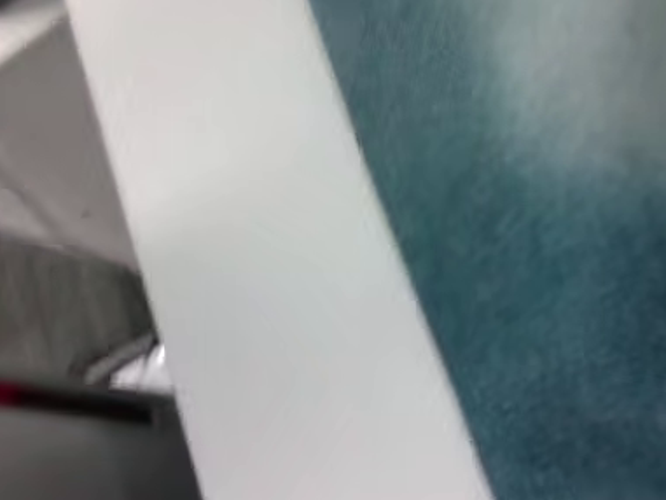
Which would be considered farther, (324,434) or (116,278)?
(116,278)

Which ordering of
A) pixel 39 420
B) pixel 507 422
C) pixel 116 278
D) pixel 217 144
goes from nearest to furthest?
pixel 507 422 → pixel 217 144 → pixel 39 420 → pixel 116 278

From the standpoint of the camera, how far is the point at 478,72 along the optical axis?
25.2cm

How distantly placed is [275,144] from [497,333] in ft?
0.279

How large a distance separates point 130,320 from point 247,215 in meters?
1.082

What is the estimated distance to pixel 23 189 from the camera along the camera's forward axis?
0.774 meters

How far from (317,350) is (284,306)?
0.016 metres

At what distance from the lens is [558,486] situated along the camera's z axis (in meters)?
0.222

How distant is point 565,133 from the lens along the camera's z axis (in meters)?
0.237

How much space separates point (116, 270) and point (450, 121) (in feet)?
3.794

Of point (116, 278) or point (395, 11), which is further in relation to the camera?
point (116, 278)

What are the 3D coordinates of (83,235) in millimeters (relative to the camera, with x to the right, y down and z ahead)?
(-199, -12, 852)

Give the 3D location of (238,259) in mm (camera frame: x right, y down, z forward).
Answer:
(-25, 3, 282)

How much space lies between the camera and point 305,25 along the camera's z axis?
0.943 ft

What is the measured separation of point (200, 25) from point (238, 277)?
7.8 cm

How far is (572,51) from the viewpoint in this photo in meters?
0.241

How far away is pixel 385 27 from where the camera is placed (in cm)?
26.9

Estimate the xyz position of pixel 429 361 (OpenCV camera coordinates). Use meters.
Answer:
(0.022, 0.026, 0.246)

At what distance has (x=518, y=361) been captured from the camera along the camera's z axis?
0.760 ft

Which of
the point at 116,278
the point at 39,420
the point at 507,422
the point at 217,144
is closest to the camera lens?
the point at 507,422

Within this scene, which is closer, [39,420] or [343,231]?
[343,231]

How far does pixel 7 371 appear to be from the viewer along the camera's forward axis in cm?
63.1
